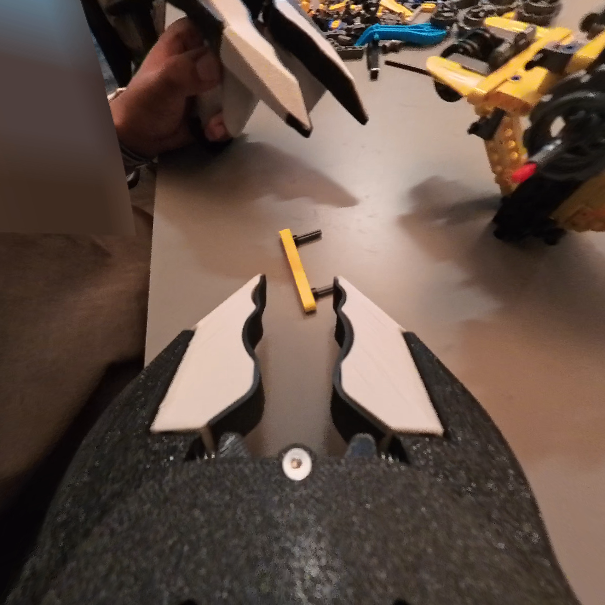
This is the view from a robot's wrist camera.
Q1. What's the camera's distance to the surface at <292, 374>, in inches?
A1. Close to 6.3 in.

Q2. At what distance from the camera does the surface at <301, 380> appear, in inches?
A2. The depth is 6.2 in.

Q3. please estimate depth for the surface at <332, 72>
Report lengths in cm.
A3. 17.4 cm from the camera.

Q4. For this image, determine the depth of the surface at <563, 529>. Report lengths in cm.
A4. 11.7 cm.

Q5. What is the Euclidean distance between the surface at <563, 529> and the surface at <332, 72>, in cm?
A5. Looks like 28.6 cm.

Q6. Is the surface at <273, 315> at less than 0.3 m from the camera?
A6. Yep

